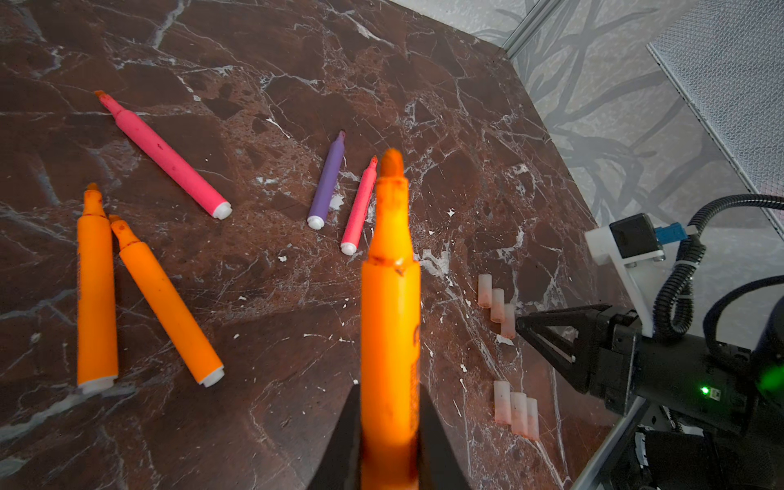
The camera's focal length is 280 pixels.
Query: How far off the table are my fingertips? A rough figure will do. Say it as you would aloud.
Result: Fourteen centimetres.
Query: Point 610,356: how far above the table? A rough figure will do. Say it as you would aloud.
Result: Eleven centimetres.
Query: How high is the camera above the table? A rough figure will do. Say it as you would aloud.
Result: Twenty-three centimetres.
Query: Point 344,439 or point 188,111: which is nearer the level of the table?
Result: Point 188,111.
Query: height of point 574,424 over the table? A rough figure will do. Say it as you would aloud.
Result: Zero centimetres.
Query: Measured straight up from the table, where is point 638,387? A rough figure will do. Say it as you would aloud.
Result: Eleven centimetres.
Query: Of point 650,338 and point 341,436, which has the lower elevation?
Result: Point 650,338.
